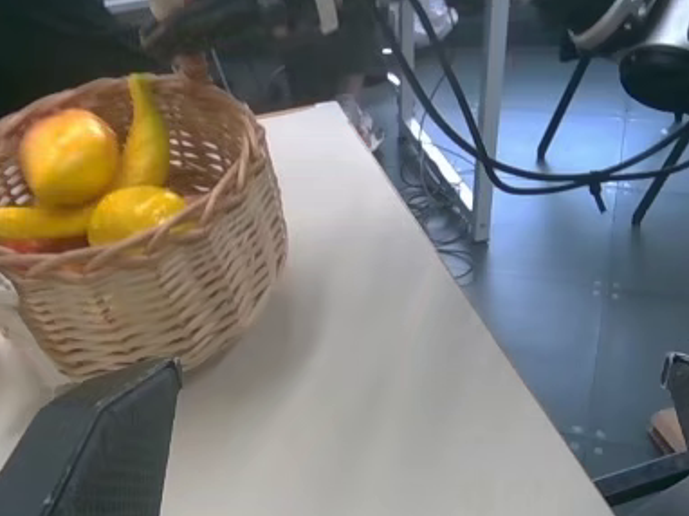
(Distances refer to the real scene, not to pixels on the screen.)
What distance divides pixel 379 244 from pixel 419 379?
148mm

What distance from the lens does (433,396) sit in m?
0.417

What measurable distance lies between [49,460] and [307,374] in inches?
14.67

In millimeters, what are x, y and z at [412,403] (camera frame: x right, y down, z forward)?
(40, 85, 412)

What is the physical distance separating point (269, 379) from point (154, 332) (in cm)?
8.1

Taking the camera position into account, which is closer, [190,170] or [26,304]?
[26,304]

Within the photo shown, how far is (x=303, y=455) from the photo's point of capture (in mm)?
384

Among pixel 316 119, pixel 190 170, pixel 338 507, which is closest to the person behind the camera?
pixel 338 507

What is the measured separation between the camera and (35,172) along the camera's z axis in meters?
0.430

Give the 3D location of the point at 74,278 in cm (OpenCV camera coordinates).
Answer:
(-13.2, 1.1, 34.9)

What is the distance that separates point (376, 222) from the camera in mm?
573

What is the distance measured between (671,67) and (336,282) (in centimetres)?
24.9

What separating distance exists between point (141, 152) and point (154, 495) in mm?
403

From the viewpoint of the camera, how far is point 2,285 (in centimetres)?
35.4

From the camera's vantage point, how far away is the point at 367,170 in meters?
0.644

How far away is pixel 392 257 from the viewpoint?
533mm

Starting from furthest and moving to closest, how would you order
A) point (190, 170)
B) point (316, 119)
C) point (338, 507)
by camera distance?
point (316, 119)
point (190, 170)
point (338, 507)

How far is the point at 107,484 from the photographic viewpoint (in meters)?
0.071

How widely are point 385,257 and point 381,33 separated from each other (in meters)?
0.166

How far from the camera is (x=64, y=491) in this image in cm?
6.3

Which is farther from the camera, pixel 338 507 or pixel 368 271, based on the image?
pixel 368 271

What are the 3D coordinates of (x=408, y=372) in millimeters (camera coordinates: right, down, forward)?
(39, 71, 433)
